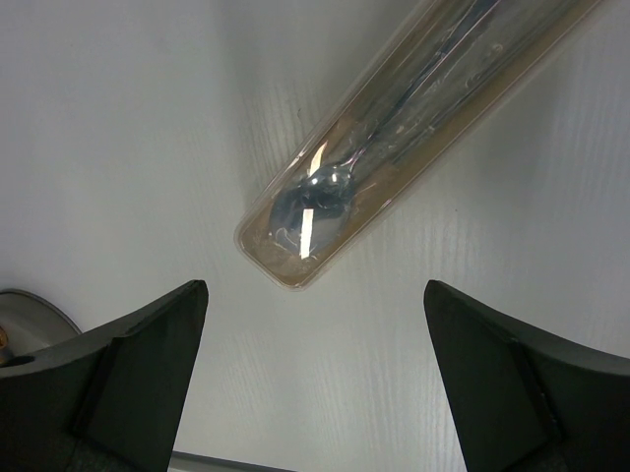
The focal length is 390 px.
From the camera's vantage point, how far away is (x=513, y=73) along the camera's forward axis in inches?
6.06

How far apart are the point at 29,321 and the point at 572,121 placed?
38.0 cm

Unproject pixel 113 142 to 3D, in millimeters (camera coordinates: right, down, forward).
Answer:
(-123, -59, 228)

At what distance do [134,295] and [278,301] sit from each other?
0.113 metres

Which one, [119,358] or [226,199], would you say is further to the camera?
[226,199]

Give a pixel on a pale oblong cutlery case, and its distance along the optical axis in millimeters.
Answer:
(394, 147), 178 millimeters

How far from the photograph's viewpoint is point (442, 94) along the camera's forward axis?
0.538 feet

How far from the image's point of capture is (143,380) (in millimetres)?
97

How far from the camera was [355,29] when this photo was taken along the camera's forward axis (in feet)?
0.560

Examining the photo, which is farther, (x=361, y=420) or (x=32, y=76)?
(x=361, y=420)

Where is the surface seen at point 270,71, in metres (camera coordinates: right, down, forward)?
(-0.024, -0.083, 0.188)

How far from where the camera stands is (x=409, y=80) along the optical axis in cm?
16.5

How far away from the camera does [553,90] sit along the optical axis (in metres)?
0.161

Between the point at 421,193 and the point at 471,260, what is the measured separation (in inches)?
1.79

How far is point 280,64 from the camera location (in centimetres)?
18.6

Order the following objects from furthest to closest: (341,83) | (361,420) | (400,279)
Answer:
(361,420) → (400,279) → (341,83)

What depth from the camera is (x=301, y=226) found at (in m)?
0.193

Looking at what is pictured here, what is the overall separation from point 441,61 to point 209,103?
0.386ft
